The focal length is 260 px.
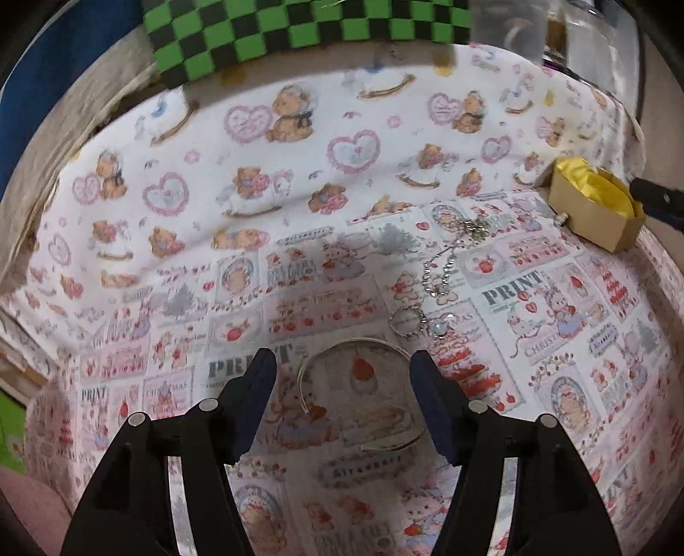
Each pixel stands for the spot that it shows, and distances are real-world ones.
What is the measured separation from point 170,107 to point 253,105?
0.053m

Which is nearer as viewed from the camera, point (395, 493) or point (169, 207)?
point (395, 493)

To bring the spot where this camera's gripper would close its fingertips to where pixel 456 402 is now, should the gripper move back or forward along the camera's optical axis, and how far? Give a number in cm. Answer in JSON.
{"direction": "back", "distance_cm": 5.7}

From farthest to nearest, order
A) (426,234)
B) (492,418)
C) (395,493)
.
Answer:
(426,234)
(395,493)
(492,418)

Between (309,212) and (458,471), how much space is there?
0.193m

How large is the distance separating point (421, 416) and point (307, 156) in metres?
0.167

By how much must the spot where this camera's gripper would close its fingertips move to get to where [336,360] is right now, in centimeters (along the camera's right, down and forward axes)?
(-0.2, 0.5, 0.6)

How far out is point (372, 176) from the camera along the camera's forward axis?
182 millimetres

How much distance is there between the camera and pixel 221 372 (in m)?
0.138

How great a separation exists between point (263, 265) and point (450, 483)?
0.183 meters

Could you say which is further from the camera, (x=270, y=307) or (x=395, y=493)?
(x=270, y=307)

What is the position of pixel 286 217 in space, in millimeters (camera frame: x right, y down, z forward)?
(-41, -52, 194)

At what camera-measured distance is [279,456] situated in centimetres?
10.6

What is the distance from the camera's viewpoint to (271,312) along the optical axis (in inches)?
6.35

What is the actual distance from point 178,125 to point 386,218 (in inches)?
6.65

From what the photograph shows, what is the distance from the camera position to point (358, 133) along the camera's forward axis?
0.498 feet

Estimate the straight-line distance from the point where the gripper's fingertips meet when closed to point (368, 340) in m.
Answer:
0.020

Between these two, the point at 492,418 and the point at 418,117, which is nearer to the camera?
the point at 492,418

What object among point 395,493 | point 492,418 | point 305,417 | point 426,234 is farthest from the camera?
point 426,234

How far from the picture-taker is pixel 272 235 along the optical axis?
205 millimetres

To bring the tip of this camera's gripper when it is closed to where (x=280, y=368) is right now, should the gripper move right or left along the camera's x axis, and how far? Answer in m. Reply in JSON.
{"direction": "left", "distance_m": 0.032}

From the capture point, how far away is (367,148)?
6.35 inches

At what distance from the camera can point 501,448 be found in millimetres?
52

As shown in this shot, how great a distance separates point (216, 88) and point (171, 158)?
0.053 metres

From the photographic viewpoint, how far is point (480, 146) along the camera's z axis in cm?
17.6

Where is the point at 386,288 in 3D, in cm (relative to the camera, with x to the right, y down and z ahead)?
(2.9, 0.2, 16.4)

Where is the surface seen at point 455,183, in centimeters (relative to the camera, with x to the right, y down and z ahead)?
(10.1, -9.0, 20.3)
